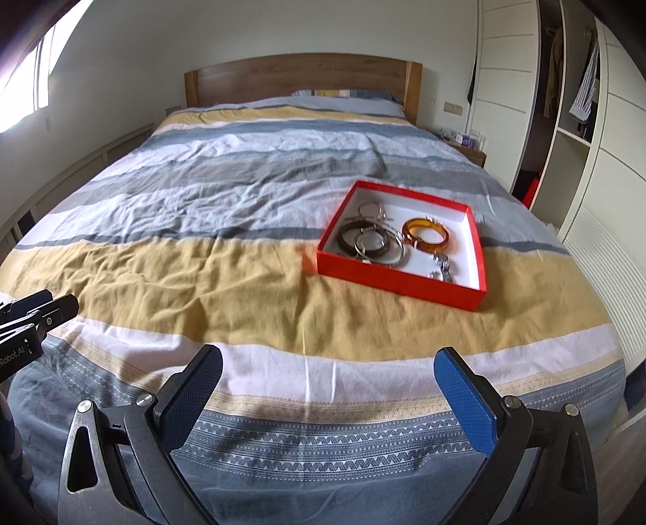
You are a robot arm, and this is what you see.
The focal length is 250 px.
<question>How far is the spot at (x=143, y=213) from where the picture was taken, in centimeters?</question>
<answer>40.0 centimeters</answer>
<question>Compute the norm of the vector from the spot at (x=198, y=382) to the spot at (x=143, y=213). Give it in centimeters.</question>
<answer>49.1 centimeters</answer>
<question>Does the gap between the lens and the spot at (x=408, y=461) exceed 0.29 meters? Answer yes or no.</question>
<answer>No</answer>
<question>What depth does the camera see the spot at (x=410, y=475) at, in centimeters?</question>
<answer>13.0 centimeters</answer>
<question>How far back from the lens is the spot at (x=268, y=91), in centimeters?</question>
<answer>145.3 centimeters</answer>
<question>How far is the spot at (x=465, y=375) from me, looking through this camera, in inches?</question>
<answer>3.1 inches</answer>
